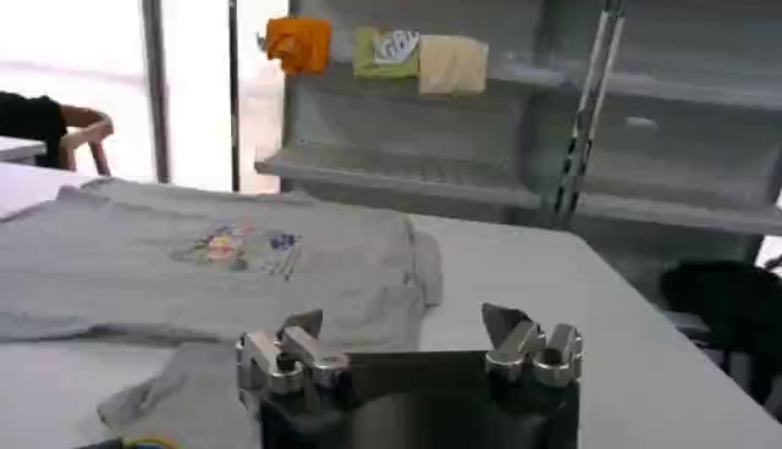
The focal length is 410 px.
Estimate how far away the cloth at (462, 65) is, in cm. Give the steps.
Actual span ≈ 18.7 cm
Endpoints: (421, 64), (487, 66)
Apparent span = sqrt((487 - 421)^2 + (66 - 64)^2) = 66 px
Depth = focal length * actual span / apparent span = 410 * 18.7 / 66 = 116.2 cm
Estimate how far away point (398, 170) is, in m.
1.362
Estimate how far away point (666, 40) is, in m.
1.437
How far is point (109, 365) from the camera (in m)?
0.309
